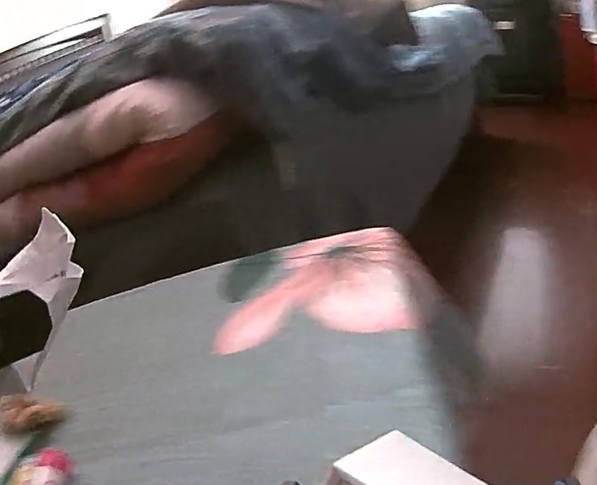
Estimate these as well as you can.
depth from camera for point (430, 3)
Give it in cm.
around 280.7 cm
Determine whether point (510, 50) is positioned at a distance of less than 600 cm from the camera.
yes
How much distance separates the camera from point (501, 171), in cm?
around 185.7 cm
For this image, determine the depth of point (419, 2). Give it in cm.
around 282.7 cm
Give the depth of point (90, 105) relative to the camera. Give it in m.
around 0.692 m
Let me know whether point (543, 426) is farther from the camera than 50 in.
no
